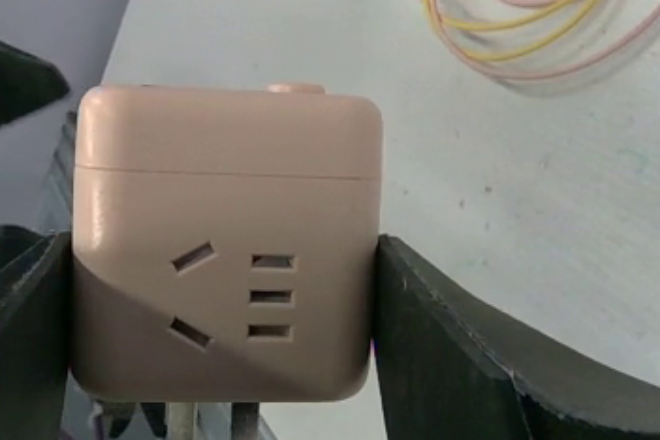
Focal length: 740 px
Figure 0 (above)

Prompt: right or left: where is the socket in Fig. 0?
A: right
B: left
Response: B

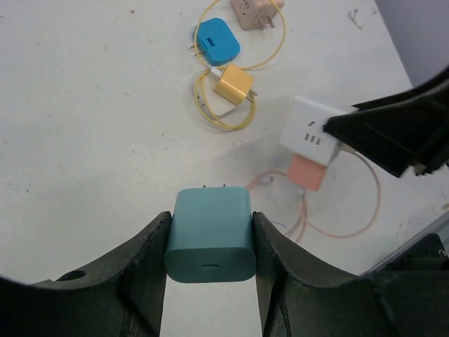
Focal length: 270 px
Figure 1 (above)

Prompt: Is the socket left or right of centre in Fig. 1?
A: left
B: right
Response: B

